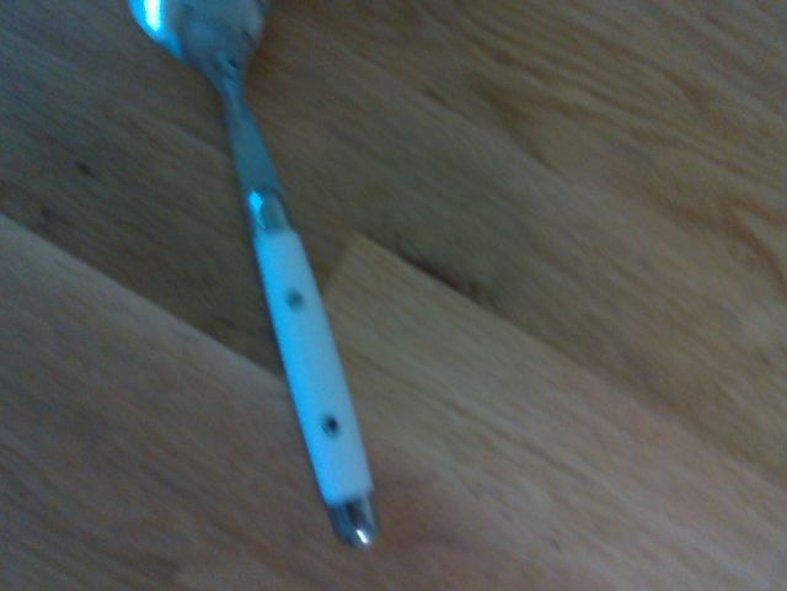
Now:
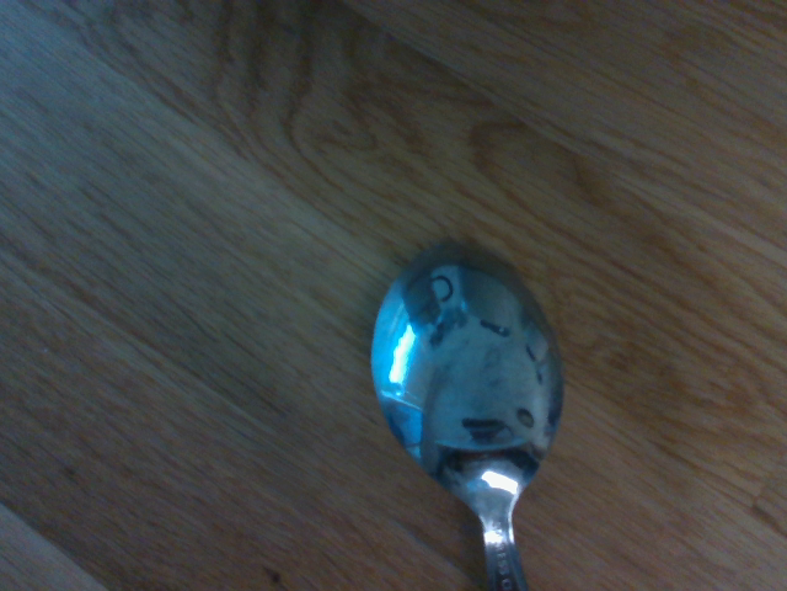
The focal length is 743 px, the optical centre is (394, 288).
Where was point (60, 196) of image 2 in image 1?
out of view
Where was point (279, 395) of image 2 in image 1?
[72, 40]
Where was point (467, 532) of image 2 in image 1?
[226, 125]
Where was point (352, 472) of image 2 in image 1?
[134, 90]
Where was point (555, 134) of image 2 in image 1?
out of view
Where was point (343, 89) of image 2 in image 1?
out of view
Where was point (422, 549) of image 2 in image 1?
[193, 139]
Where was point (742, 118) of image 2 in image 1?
out of view
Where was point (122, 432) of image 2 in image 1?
out of view
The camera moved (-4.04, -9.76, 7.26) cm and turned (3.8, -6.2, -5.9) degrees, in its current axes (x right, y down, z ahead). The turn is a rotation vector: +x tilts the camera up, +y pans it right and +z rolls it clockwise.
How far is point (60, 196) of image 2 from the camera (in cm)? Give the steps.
Same point in image 1: out of view, so can't triangulate
Depth by eye ~ 19.1 cm
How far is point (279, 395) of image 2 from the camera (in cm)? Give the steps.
Same point in image 1: (72, 40)
Lens distortion: small
Corrected for the turn = (72, 40) rotated by (-3.8, 6.2, 5.9) degrees = (192, 76)
Shift in y = 76 - 395 = -319 px
Pixels from centre = 76 - 288 = -212 px
Depth = (focal length * move down - pixels from centre * move ahead) / shift = (743 * (-9.76) - (-212) * 7.26) / (-319) = (-7251.68 - (-1539.12)) / (-319) = -5712.56 / (-319) = 17.9 cm
